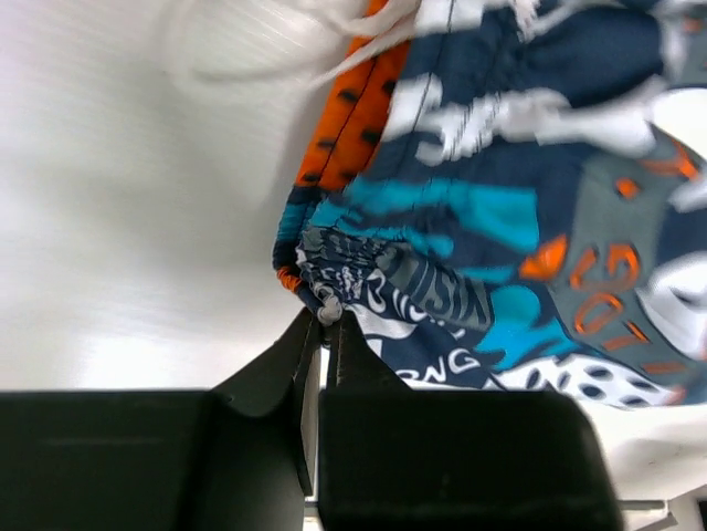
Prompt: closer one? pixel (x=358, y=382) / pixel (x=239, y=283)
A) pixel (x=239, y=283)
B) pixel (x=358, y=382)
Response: B) pixel (x=358, y=382)

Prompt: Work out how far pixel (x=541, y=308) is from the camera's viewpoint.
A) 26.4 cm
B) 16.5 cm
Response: B) 16.5 cm

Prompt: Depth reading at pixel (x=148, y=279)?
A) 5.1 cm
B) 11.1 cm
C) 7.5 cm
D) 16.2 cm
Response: D) 16.2 cm

